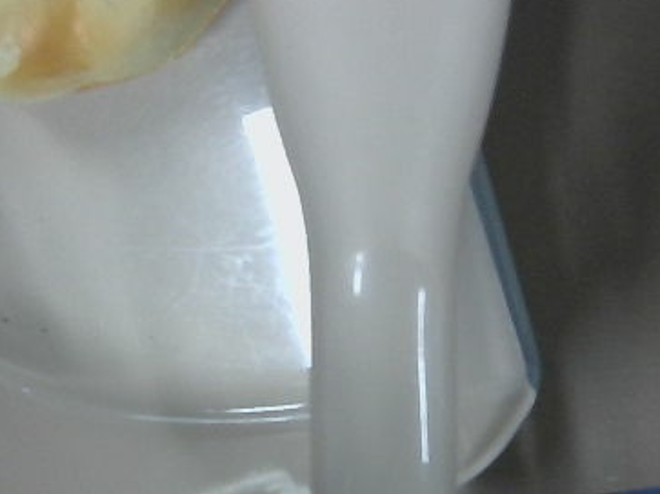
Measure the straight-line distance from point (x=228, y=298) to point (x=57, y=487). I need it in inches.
Around 2.2 inches
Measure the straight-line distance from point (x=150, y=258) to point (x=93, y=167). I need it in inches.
Around 0.9 inches
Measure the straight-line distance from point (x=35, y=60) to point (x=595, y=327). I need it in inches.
Around 5.0 inches
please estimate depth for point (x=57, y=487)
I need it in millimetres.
Around 182 millimetres
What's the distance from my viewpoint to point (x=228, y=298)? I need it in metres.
Around 0.190 metres
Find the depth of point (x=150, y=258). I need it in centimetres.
Around 19.0 centimetres
